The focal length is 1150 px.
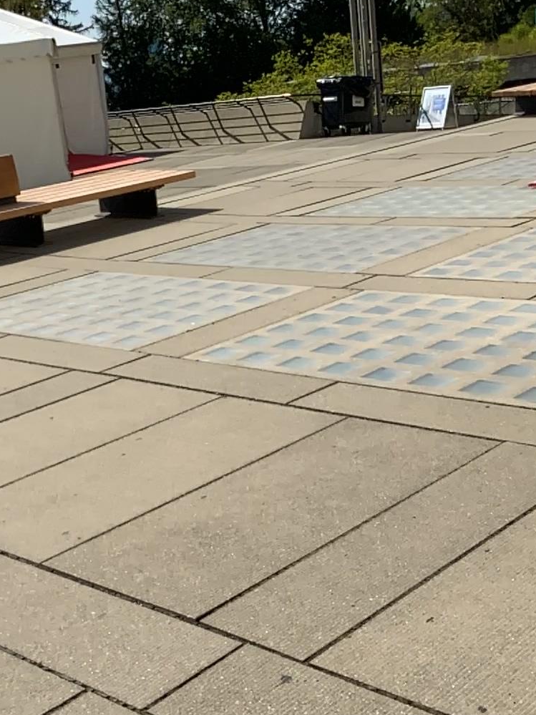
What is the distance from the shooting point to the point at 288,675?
2908 mm

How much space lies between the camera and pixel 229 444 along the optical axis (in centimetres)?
471

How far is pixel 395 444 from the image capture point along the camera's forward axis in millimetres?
4503

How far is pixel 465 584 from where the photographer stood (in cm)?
331

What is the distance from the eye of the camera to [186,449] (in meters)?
4.69

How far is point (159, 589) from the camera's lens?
3.44 m

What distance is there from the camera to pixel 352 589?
3336 millimetres
